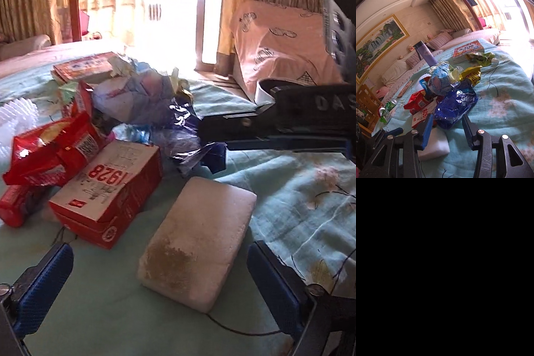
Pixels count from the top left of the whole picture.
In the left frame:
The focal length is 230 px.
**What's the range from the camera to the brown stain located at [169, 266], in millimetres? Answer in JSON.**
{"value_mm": 117}

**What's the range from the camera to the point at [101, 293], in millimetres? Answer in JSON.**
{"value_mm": 125}

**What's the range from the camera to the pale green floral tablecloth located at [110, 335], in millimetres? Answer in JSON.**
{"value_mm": 105}

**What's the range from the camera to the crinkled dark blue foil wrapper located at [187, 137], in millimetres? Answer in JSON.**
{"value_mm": 171}

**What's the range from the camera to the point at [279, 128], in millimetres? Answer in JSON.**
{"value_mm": 117}

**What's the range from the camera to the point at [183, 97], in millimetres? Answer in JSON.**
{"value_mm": 220}

